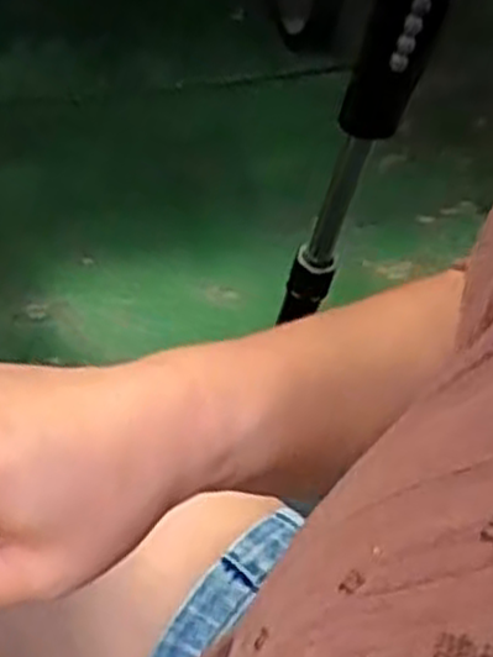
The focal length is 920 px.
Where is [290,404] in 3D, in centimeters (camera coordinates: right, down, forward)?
(1.4, 2.5, 30.0)

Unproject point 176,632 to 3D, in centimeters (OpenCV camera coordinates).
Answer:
(-3.5, 15.6, 45.5)

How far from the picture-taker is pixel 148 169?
1.586m

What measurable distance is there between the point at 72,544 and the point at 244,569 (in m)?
0.235

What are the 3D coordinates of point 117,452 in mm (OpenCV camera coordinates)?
(-37, 36, 262)

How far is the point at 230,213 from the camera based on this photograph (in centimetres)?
164.0

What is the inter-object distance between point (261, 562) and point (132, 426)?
241 mm

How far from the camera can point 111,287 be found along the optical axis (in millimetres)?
1416

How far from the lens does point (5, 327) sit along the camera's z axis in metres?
1.293

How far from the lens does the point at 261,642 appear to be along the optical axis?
0.228m

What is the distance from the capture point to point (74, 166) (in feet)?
5.080

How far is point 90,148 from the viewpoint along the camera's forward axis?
5.151 ft

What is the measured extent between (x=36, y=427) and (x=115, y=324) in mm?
1129

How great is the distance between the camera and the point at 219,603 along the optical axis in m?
0.465

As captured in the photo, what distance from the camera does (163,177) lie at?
1590 mm
